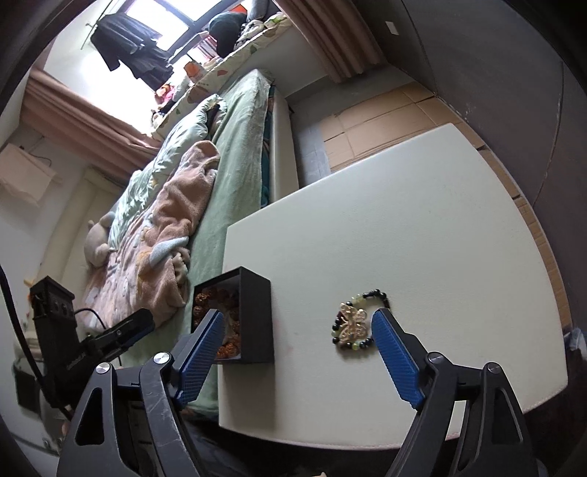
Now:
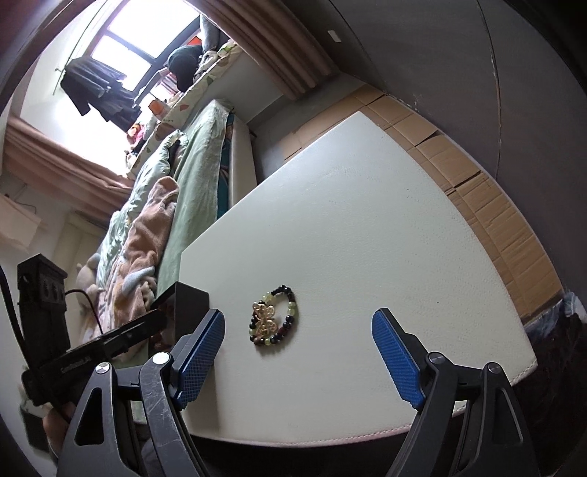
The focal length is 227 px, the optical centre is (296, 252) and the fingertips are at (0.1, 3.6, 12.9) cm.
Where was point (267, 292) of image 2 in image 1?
[357, 295]
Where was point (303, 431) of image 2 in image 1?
[384, 435]
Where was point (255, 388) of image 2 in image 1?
[331, 392]
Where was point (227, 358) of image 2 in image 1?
[296, 358]
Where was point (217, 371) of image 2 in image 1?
[279, 370]
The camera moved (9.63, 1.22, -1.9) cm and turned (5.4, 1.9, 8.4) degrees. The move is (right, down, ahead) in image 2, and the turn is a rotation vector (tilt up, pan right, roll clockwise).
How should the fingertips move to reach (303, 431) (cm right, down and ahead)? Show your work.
Match in image 1: (384, 435)
Lens distortion: too large to triangulate
Depth by eye ~ 15.5 cm
Right of the camera ~ 0.6 cm
Down from the camera ~ 15.9 cm
From the fingertips = (right, down, depth) - fingertips = (0.6, 15.9, 15.5) - (0.1, 3.6, 12.9) = (0.5, 12.3, 2.6) cm
If I closed now, would that point be between the fingertips? no
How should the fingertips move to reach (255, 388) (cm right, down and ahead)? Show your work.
Match in image 1: (331, 392)
Lens distortion: too large to triangulate
Depth by eye ~ 20.7 cm
Right of the camera ~ -4.4 cm
Down from the camera ~ 14.5 cm
From the fingertips = (right, down, depth) - fingertips = (-4.4, 14.5, 20.7) - (0.1, 3.6, 12.9) = (-4.5, 10.9, 7.8) cm
If I closed now, would that point be between the fingertips? no
